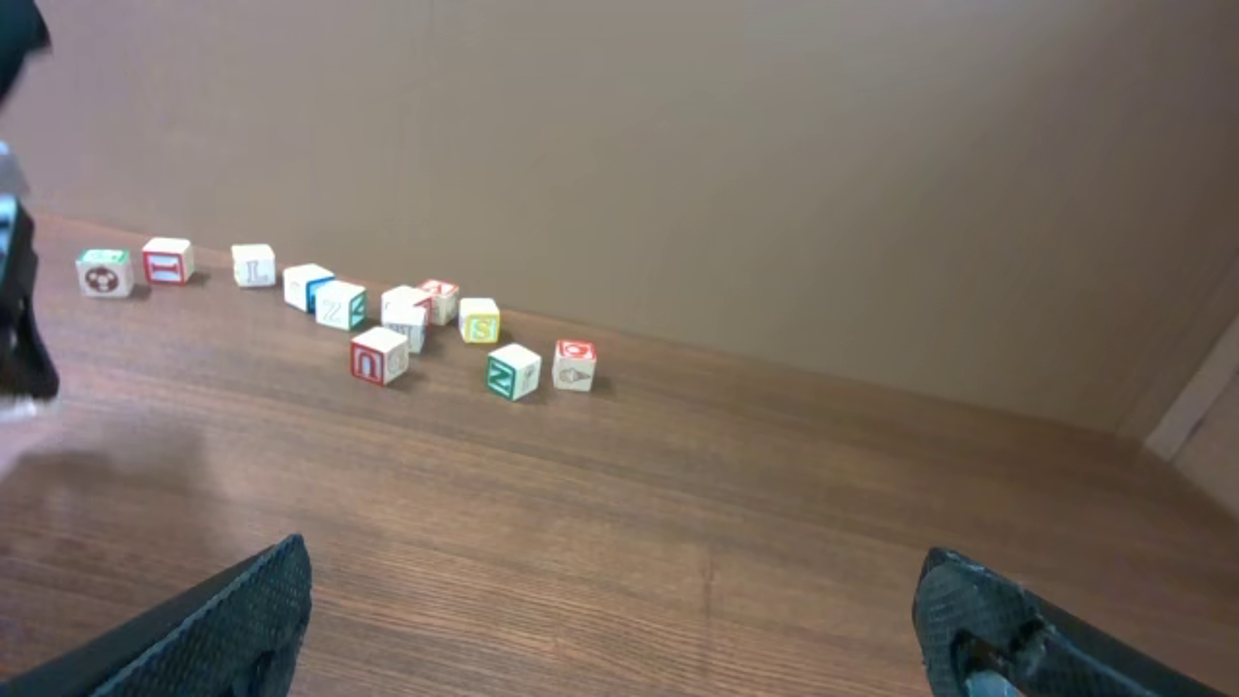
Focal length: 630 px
<question>With the pale cube at 105,264 as the goal, is the required motion of the baseball cube at 513,364 to the left or to the right in the image?</question>
<answer>left</answer>
<question>is the baseball cube at 513,364 less than 0.7 inches across</question>
<answer>no</answer>
